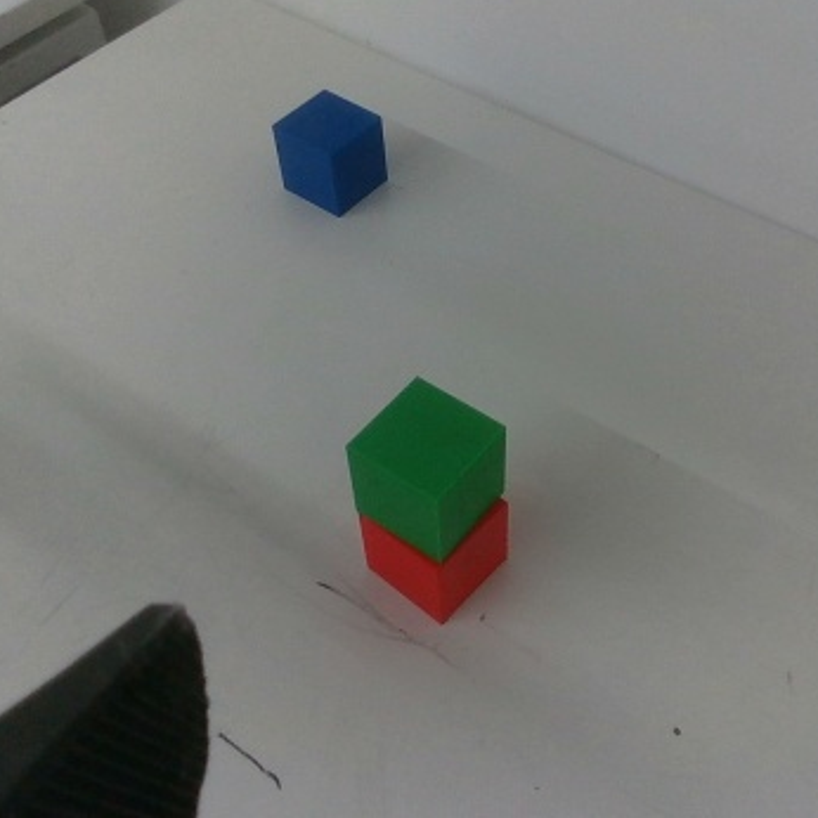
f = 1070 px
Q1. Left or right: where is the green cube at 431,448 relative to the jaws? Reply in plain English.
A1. In the photo, the green cube at 431,448 is found to the left of the gripper.

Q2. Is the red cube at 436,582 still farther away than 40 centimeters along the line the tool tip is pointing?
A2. no

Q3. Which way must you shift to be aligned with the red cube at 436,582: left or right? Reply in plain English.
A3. With respect to the fingers, the red cube at 436,582 is located on the left.

